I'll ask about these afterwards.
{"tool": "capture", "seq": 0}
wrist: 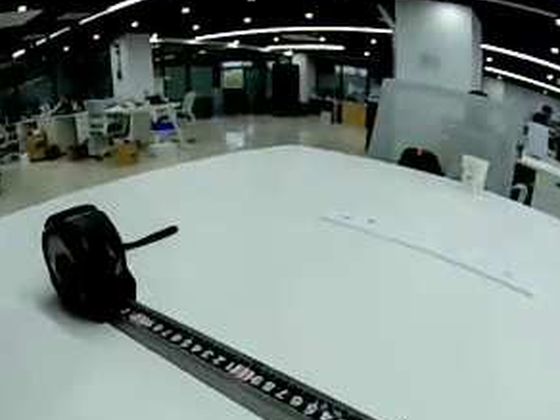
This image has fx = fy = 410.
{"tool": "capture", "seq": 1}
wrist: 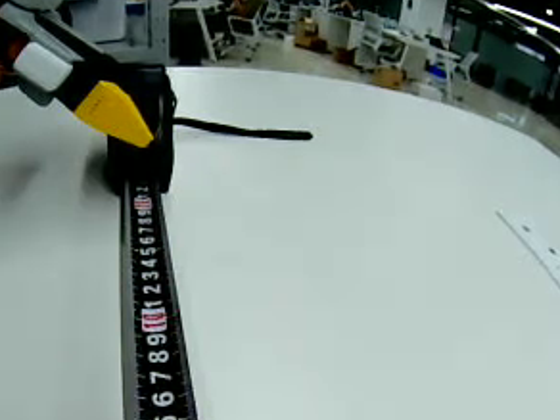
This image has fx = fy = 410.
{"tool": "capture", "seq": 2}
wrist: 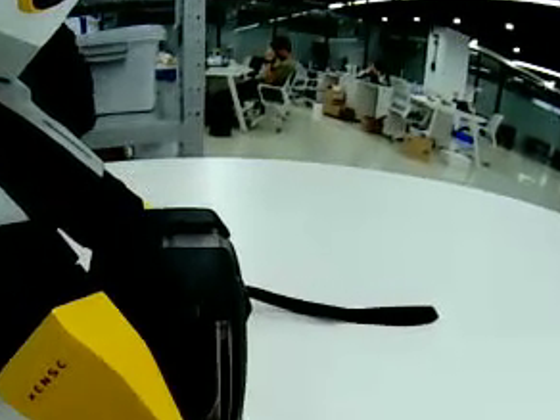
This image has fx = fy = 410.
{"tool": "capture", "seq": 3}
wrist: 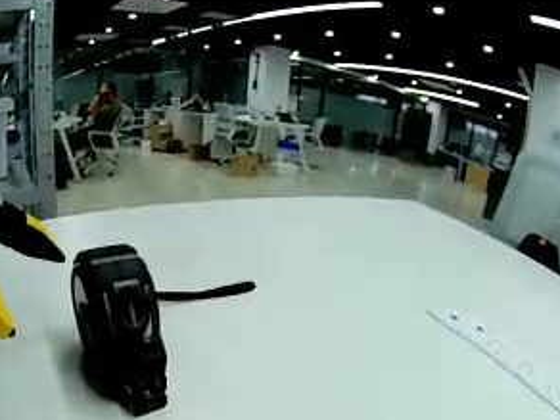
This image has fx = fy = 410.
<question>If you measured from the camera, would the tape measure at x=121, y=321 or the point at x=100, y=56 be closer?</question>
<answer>the tape measure at x=121, y=321</answer>
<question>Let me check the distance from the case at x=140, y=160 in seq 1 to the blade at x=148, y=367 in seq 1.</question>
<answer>around 0.5 feet</answer>
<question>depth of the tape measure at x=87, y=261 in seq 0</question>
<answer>around 0.9 feet</answer>
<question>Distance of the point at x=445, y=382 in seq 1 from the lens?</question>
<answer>around 0.6 feet</answer>
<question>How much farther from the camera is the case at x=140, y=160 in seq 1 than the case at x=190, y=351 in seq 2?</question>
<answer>0.5 feet</answer>
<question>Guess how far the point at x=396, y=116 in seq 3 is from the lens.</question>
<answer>around 20.4 feet</answer>
